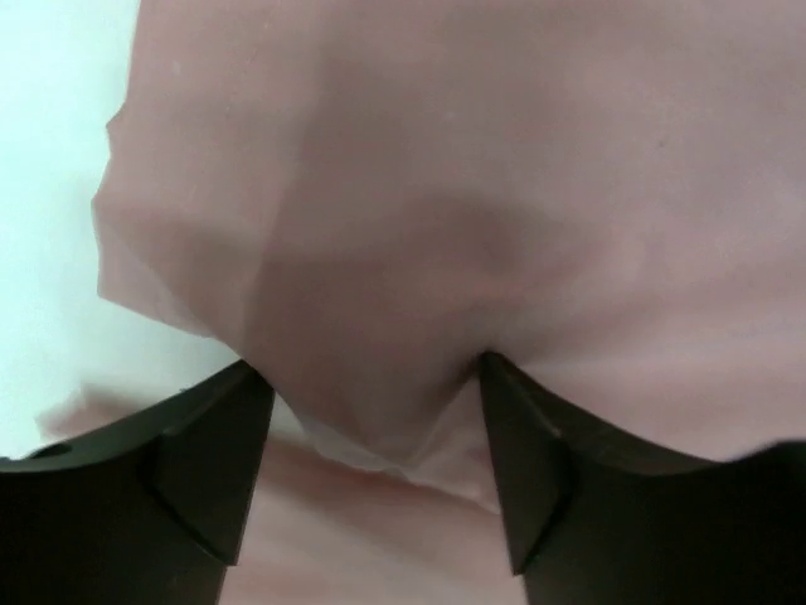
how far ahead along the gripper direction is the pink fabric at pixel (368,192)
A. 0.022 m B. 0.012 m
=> A. 0.022 m
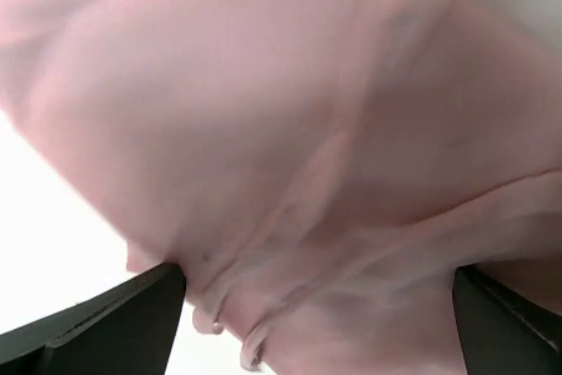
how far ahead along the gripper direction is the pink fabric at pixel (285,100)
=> 0.010 m
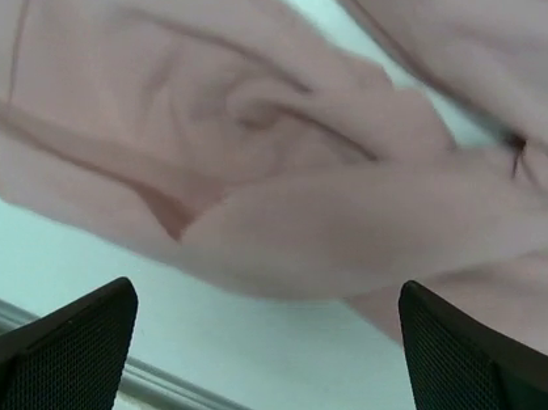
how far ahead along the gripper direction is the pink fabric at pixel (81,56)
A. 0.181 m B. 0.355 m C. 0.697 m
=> A. 0.181 m
